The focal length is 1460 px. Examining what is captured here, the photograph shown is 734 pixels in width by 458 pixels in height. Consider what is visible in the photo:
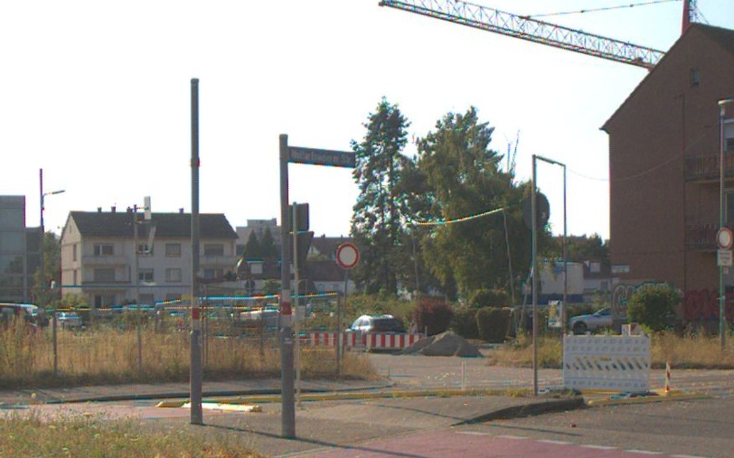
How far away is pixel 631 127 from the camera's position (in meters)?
66.4

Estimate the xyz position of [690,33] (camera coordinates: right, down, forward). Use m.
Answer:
(13.89, -7.98, 64.10)

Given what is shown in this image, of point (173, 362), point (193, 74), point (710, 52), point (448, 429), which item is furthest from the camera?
point (710, 52)

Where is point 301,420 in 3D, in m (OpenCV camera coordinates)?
(-0.90, 2.48, 19.74)

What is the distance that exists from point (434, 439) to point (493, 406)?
4.14 metres

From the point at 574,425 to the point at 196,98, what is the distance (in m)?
6.76

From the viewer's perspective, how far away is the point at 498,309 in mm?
70538

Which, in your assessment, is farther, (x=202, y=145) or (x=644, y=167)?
(x=644, y=167)

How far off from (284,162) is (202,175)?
8.78 feet

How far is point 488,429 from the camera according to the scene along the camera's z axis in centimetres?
1812

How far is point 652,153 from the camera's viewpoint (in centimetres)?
6551

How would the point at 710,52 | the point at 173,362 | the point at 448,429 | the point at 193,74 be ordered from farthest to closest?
1. the point at 710,52
2. the point at 173,362
3. the point at 193,74
4. the point at 448,429

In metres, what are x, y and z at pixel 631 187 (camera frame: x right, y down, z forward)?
(11.85, -1.77, 66.44)

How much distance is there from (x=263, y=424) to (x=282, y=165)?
3254 millimetres

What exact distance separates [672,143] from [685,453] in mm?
50453

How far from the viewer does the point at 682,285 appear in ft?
210

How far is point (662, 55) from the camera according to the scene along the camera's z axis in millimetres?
65246

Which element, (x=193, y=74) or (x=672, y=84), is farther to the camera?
(x=672, y=84)

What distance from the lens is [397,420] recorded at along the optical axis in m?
19.6

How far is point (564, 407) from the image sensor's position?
21661 millimetres

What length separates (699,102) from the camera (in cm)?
6375

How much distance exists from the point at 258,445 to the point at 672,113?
5188cm

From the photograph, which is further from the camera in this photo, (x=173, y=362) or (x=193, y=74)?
(x=173, y=362)
